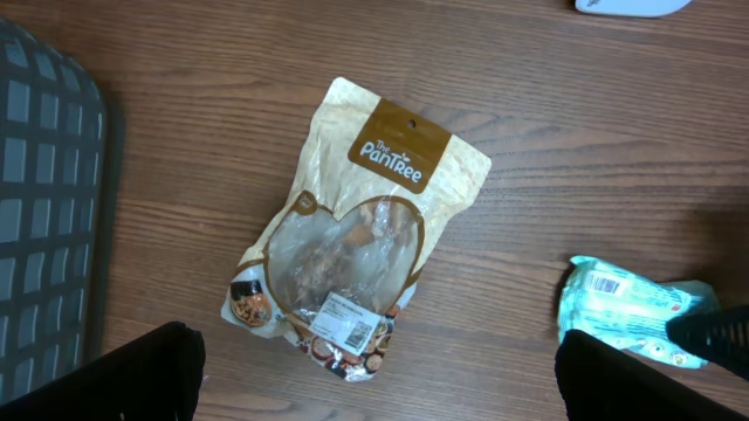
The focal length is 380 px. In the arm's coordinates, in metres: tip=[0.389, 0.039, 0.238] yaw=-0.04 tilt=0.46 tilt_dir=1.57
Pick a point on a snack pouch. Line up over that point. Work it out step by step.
Snack pouch: pixel (391, 174)
Going straight down, the gripper lands at: (378, 253)
Gap right in the picture: about 0.009 m
Gap up in the picture: about 0.063 m
Picture right, in the arm's axes = (cos(yaw), sin(yaw)) = (cos(-0.04), sin(-0.04)) = (0.999, -0.040)
Picture up, in the arm's axes = (-sin(yaw), cos(yaw)) = (0.040, 0.999)
Move = gap right * picture right + gap up * picture up = 0.009 * (0.999, -0.040) + 0.063 * (0.040, 0.999) = (0.012, 0.063) m
Target = tip + move = (0.389, 0.039) + (0.012, 0.063) = (0.401, 0.102) m
Distance to move = sqrt(0.012^2 + 0.063^2) = 0.064 m
Already lined up (within 0.02 m)? 0.064 >= 0.02, so no
